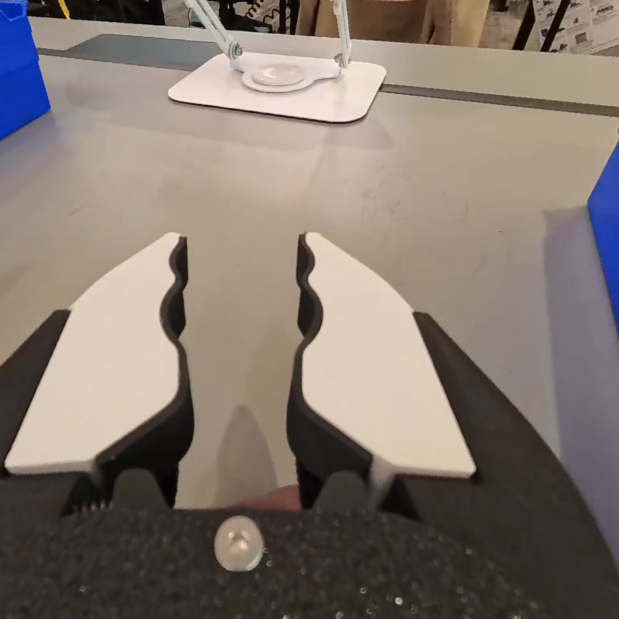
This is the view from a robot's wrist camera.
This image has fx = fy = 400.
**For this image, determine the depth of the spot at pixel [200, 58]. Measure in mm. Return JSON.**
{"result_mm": 498}

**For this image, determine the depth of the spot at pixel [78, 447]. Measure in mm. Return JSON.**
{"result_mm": 61}

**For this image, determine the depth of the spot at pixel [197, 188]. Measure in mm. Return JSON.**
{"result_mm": 304}

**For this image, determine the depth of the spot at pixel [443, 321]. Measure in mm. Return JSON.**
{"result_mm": 235}

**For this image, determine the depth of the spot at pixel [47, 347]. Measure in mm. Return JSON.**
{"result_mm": 75}

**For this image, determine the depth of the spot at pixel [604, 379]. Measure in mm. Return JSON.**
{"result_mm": 220}

